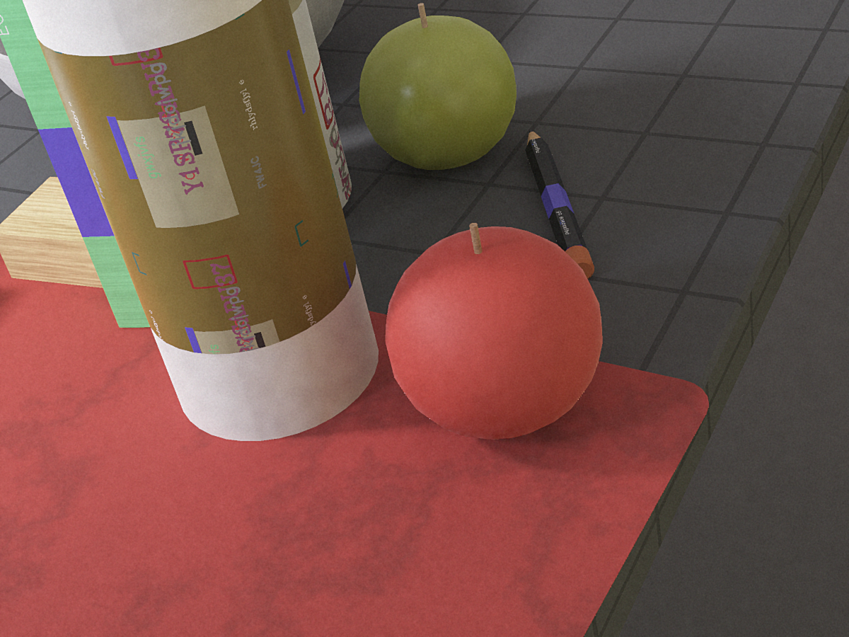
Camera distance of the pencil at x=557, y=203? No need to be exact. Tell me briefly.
52 cm from the camera.

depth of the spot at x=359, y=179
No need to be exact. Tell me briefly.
It's about 58 cm away.

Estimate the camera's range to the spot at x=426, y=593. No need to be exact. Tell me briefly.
Its depth is about 39 cm.

